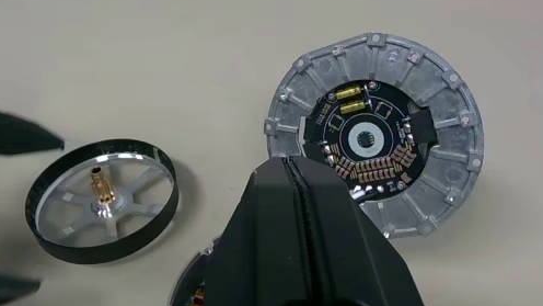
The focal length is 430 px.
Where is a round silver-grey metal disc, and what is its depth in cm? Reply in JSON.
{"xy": [69, 217], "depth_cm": 24.9}
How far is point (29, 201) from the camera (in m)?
0.247
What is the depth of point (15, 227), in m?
0.250
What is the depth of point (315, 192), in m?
0.075
